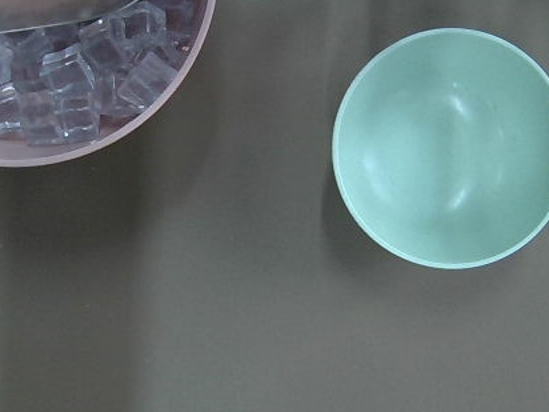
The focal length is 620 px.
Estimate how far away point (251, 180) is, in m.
0.400
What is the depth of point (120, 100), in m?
0.336
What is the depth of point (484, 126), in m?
0.390
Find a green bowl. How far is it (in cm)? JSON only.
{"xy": [452, 138], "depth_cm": 39.5}
